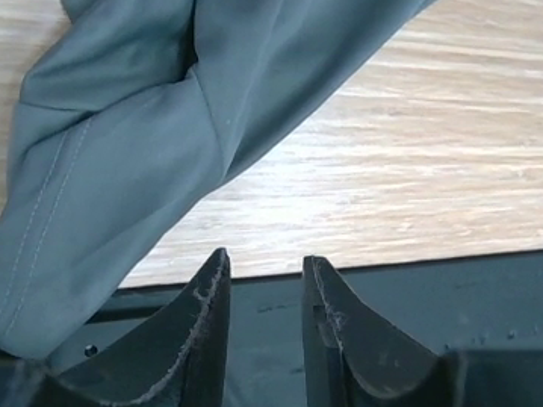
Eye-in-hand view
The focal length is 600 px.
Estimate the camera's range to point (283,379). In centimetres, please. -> 34.8
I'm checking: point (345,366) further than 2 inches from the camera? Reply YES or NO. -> YES.
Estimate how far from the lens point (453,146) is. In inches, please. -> 14.4
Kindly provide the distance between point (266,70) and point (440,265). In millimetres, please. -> 173
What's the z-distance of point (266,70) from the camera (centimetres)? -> 30.2
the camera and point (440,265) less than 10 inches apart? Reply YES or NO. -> NO.
